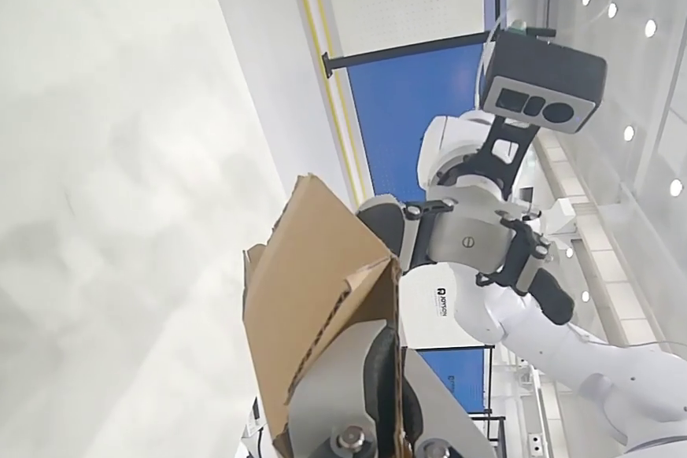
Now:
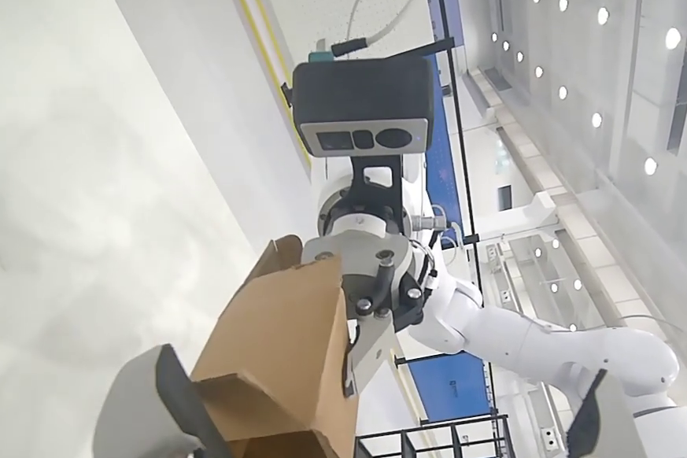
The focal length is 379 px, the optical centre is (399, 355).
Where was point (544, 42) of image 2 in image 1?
[587, 47]
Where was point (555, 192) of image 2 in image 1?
[577, 200]
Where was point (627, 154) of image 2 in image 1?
[654, 172]
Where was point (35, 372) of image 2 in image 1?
[89, 327]
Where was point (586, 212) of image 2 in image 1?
[605, 224]
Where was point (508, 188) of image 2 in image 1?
[530, 190]
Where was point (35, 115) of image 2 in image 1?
[112, 54]
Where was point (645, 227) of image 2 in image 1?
[661, 248]
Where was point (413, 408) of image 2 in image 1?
hidden
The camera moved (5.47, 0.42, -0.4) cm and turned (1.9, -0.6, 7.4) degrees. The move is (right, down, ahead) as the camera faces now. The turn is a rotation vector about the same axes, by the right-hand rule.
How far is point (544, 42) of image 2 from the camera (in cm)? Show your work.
In image 1: (587, 47)
Lens distortion: too large to triangulate
Depth: about 532.3 cm
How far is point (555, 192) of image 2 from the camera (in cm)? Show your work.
In image 1: (577, 200)
Lens distortion: small
Without the rotation = (577, 200) rotated by (-1.9, 0.6, -7.4) degrees = (559, 192)
Shift in x = 559 - 555 = 4 px, too small to triangulate
Depth: about 585.9 cm
